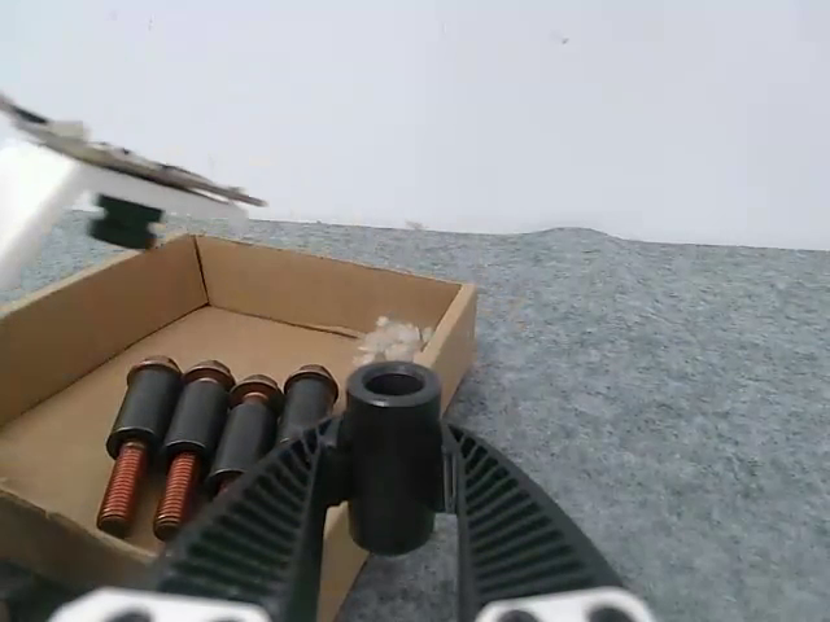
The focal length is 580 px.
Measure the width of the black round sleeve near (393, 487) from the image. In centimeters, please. It measures about 1.9 cm.
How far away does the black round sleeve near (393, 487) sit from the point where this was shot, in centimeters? Roughly 11.0 cm from the viewpoint.
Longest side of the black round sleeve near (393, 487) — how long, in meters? I make the black round sleeve near (393, 487) about 0.038 m.
